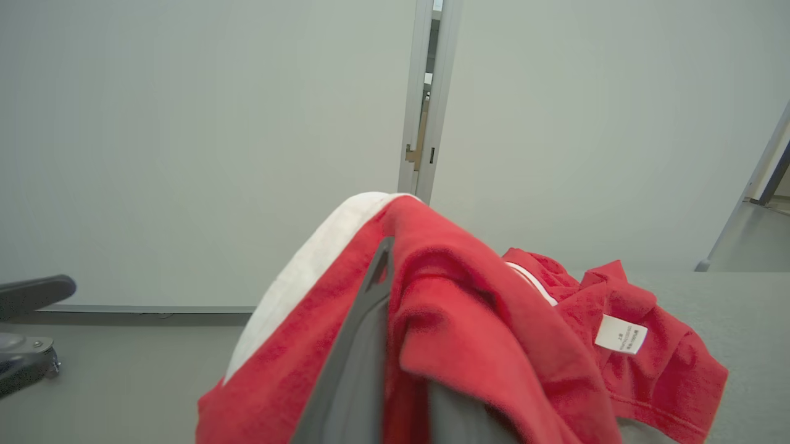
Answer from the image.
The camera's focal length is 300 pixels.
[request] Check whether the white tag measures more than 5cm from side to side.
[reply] no
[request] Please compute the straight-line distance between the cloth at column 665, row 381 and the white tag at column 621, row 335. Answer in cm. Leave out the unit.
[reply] 5.7
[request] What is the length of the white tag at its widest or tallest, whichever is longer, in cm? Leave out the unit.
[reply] 3.7
